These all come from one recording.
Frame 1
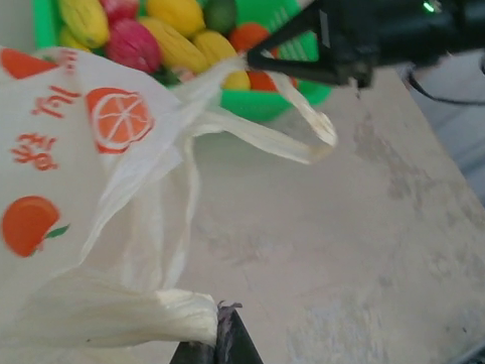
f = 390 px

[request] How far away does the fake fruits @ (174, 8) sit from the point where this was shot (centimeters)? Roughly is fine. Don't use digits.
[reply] fifty-four centimetres
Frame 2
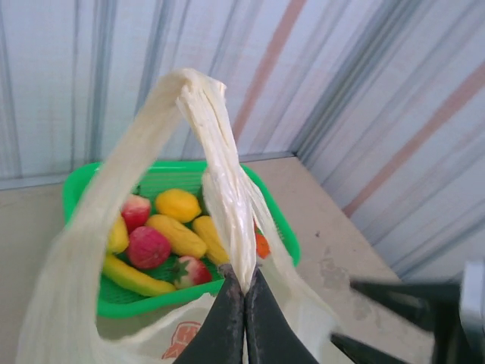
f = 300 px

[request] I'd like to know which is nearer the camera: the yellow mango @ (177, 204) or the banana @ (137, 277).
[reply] the banana
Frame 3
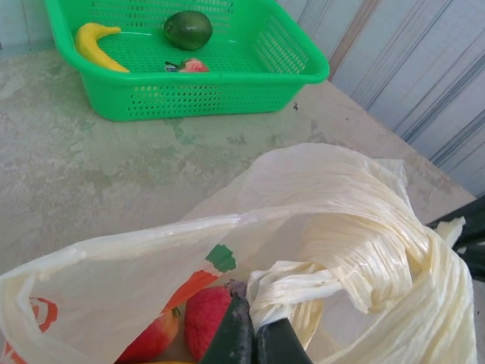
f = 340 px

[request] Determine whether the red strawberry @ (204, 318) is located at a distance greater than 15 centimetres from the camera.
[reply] yes
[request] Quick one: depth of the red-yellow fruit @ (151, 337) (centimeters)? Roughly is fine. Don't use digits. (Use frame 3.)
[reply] twenty-eight centimetres
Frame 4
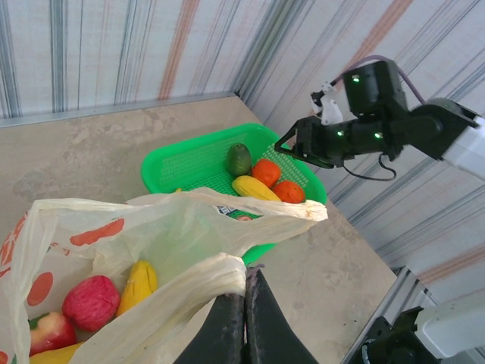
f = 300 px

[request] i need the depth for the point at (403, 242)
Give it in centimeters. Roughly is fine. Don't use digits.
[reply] seventy-nine centimetres
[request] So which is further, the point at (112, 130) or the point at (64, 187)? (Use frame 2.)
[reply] the point at (112, 130)
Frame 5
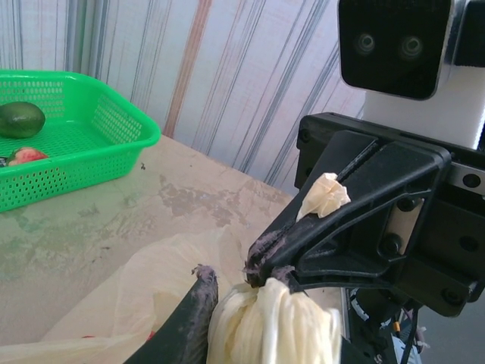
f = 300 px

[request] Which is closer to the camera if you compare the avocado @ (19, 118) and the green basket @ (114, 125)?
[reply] the avocado
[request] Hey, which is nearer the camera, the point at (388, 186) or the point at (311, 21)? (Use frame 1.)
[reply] the point at (311, 21)
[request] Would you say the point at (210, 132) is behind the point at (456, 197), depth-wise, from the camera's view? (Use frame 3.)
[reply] no
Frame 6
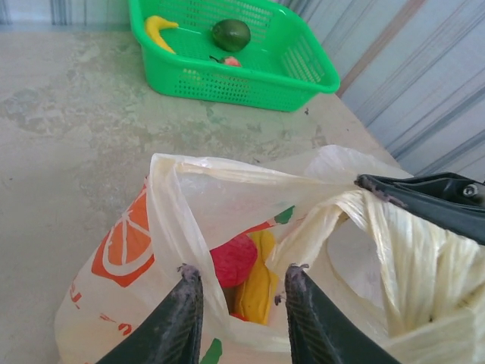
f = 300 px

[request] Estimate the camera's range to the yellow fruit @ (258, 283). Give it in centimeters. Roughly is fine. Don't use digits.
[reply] thirty-one centimetres
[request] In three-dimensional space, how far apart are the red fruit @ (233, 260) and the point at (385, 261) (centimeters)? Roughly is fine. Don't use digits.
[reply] twenty-two centimetres
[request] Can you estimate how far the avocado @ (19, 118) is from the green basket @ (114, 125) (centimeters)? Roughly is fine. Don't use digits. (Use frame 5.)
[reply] fifteen centimetres
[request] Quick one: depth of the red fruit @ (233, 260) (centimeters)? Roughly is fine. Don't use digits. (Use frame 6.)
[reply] thirty centimetres
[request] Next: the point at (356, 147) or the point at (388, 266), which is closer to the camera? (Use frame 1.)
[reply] the point at (388, 266)
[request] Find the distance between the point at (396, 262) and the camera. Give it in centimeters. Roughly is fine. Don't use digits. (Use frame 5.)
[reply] thirteen centimetres
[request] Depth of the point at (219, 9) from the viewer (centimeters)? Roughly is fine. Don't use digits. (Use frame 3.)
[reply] sixty-one centimetres
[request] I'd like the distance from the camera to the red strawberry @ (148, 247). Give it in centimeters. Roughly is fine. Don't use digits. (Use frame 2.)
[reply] forty-six centimetres
